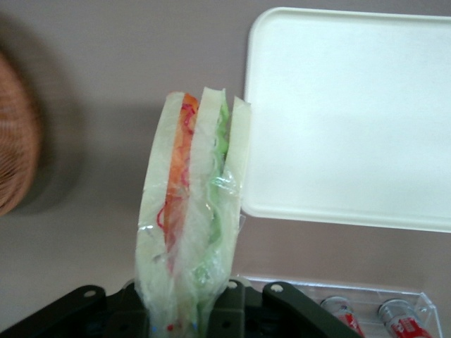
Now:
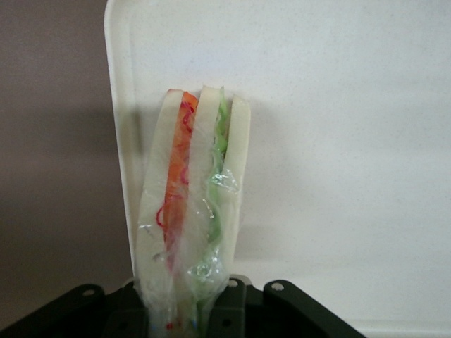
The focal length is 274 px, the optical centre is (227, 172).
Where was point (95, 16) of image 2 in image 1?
[243, 29]
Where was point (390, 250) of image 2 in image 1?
[384, 169]
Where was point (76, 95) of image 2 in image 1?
[225, 69]
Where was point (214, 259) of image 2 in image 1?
moved
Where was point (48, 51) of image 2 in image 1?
[215, 45]
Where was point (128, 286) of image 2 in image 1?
on the gripper
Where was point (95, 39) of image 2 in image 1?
[241, 41]
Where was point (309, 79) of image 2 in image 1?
[349, 70]
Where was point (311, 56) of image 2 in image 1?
[352, 58]
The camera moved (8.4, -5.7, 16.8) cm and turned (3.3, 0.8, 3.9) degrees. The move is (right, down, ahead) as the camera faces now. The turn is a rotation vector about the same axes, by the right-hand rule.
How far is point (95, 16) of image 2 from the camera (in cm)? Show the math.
Match in image 1: (243, 29)
Lens distortion: small
With the camera's turn undone = (243, 29) rotated by (-3.3, -0.8, -3.9) degrees = (230, 48)
Disparity in x = 230 - 95 = 135 px
Pixels from centre = 230 - 227 = 3 px
Depth = (focal length * move right - pixels from centre * move ahead) / disparity = (274 * 8.4 - 3 * 16.8) / 135 = (2301.6 - 50.4) / 135 = 2251.2 / 135 = 16.7 cm
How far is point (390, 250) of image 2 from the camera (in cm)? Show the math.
Match in image 1: (384, 169)
Lens distortion: small
With the camera's turn undone = (384, 169) rotated by (-3.3, -0.8, -3.9) degrees = (379, 174)
Disparity in y = 174 - 250 = -76 px
Pixels from centre = 174 - 172 = 2 px
Depth = (focal length * move down - pixels from centre * move ahead) / disparity = (274 * (-5.7) - 2 * 16.8) / (-76) = (-1561.8 - 33.6) / (-76) = -1595.4 / (-76) = 21.0 cm
